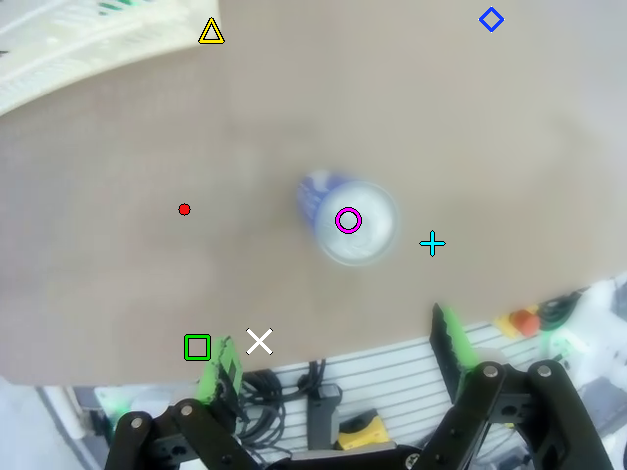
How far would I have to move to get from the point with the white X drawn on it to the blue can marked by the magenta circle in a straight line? 21.3 cm.
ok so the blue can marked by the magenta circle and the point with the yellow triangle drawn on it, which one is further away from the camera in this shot The point with the yellow triangle drawn on it.
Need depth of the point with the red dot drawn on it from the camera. 32.2 cm.
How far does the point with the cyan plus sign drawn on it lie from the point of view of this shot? 36.7 cm.
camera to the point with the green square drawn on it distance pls 35.7 cm.
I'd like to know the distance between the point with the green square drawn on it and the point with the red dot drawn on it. 14.9 cm.
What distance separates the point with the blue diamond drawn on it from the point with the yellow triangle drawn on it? 30.7 cm.
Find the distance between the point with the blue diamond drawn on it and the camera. 31.5 cm.
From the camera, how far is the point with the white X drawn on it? 36.5 cm.
